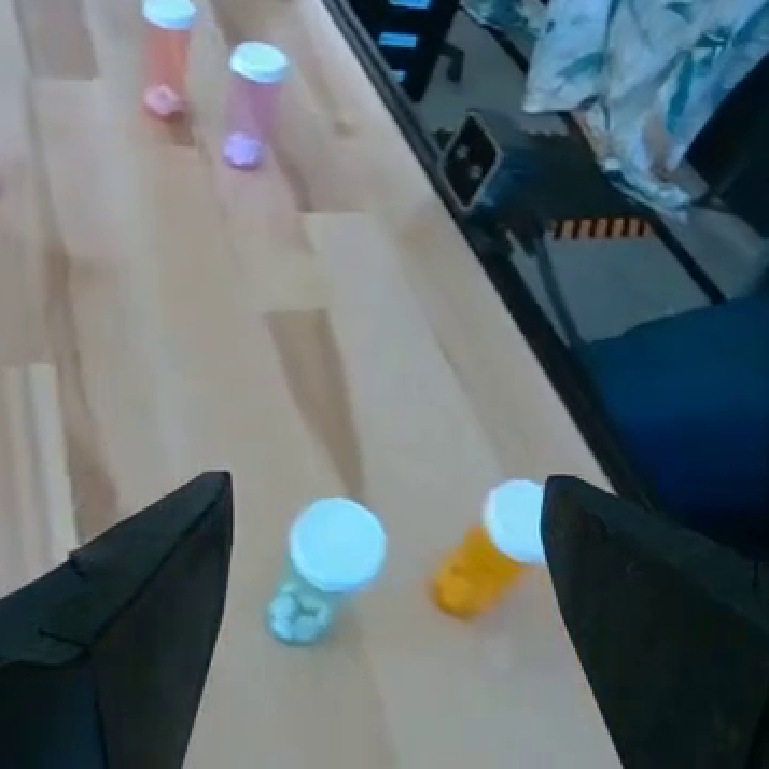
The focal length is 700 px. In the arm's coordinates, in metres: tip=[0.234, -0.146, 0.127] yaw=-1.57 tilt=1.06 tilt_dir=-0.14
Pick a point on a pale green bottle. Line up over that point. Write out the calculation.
Pale green bottle: pixel (317, 565)
Where the gripper would land: (246, 751)
Gap right in the picture: about 0.006 m
Gap up in the picture: about 0.031 m
Picture right, in the arm's axes = (cos(yaw), sin(yaw)) = (cos(-1.57), sin(-1.57)) = (0.001, -1.000)
Picture up, in the arm's axes = (-sin(yaw), cos(yaw)) = (1.000, 0.001)
Move = gap right * picture right + gap up * picture up = 0.006 * (0.001, -1.000) + 0.031 * (1.000, 0.001) = (0.031, -0.006) m
New position = tip + move = (0.234, -0.146) + (0.031, -0.006) = (0.265, -0.152) m
Length of the move = sqrt(0.031^2 + (-0.006)^2) = 0.032 m
Lined up before the move (within 0.02 m)? 0.032 >= 0.02, so no
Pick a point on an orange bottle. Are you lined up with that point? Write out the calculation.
Orange bottle: pixel (483, 548)
Where the gripper would land: (246, 751)
Gap right in the picture: about 0.066 m
Gap up in the picture: about 0.052 m
Picture right, in the arm's axes = (cos(yaw), sin(yaw)) = (cos(-1.57), sin(-1.57)) = (0.001, -1.000)
Picture up, in the arm's axes = (-sin(yaw), cos(yaw)) = (1.000, 0.001)
Move = gap right * picture right + gap up * picture up = 0.066 * (0.001, -1.000) + 0.052 * (1.000, 0.001) = (0.052, -0.066) m
New position = tip + move = (0.234, -0.146) + (0.052, -0.066) = (0.286, -0.212) m
Length of the move = sqrt(0.052^2 + (-0.066)^2) = 0.084 m
Lined up (within 0.02 m)? 0.084 >= 0.02, so no
